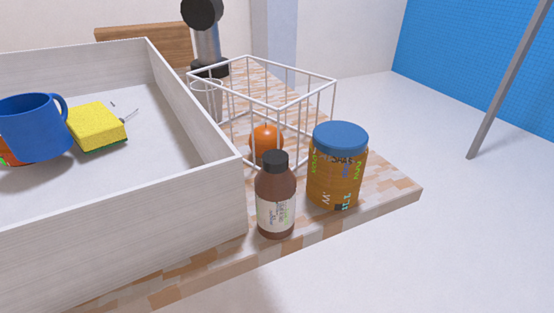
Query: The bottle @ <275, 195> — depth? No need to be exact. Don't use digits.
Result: twelve inches
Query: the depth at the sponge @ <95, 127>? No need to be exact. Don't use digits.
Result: nineteen inches
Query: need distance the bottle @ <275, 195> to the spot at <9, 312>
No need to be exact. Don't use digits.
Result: ten inches
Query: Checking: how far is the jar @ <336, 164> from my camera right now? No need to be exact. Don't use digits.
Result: fourteen inches
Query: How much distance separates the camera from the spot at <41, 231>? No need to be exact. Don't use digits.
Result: nine inches
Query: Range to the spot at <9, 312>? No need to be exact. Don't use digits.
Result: ten inches
